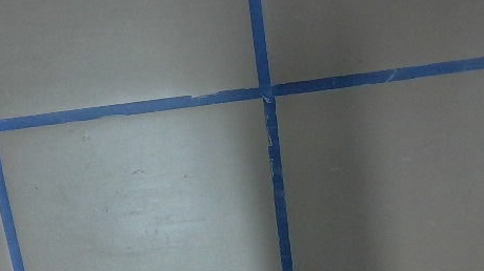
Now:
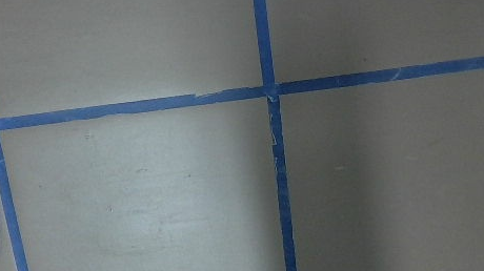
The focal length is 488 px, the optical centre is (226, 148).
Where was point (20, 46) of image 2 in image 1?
[16, 48]
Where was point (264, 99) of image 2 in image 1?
[260, 100]
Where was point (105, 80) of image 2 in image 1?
[102, 81]
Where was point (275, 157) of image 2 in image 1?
[271, 158]
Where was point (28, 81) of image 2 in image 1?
[25, 82]
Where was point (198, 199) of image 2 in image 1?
[194, 200]
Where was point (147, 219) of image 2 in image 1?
[144, 220]
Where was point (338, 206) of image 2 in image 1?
[334, 207]
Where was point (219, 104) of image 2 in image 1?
[215, 105]
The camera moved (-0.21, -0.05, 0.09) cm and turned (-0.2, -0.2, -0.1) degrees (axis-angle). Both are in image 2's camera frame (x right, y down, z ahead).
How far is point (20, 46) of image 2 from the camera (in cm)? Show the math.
Match in image 1: (16, 48)
Lens distortion: small
Corrected for the turn = (16, 48) rotated by (0.2, 0.2, 0.1) degrees = (18, 46)
Shift in x = 18 - 20 = -2 px, too small to triangulate
Depth ≈ 40.2 cm
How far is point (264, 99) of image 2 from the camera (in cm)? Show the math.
Match in image 1: (260, 100)
Lens distortion: small
Corrected for the turn = (260, 100) rotated by (0.2, 0.2, 0.1) degrees = (262, 98)
Shift in x = 262 - 264 = -2 px, too small to triangulate
Depth ≈ 40.8 cm
